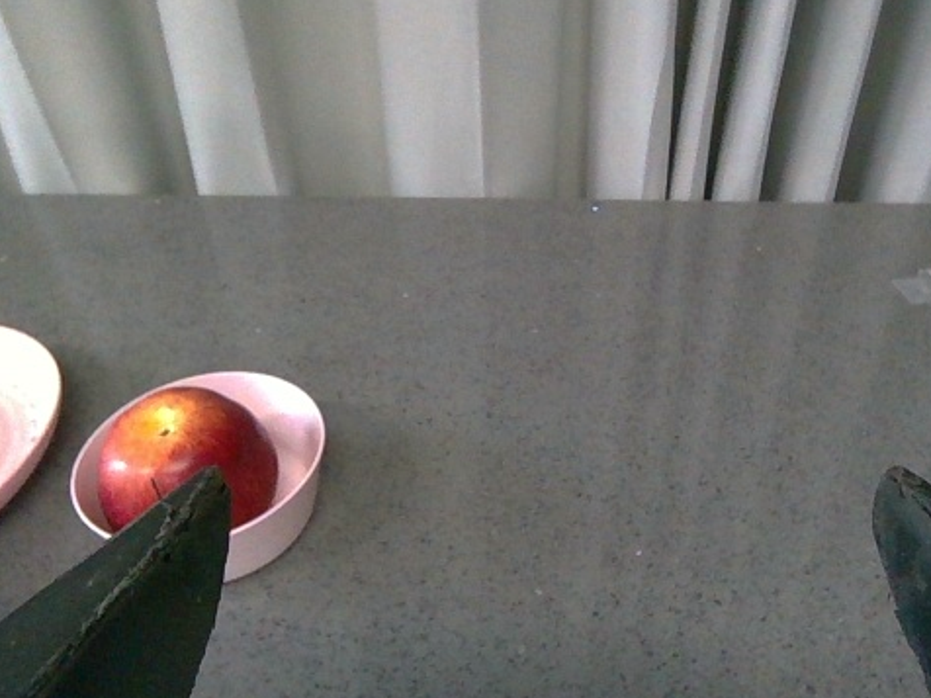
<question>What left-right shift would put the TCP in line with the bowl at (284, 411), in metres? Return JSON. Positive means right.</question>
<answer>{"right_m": -0.121}</answer>
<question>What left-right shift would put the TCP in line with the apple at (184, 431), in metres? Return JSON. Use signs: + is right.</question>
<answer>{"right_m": -0.147}</answer>
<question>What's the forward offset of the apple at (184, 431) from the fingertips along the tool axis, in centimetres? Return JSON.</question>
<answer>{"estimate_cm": 20.4}</answer>
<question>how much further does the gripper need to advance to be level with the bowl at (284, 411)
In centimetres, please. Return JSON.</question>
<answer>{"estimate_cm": 27.0}</answer>
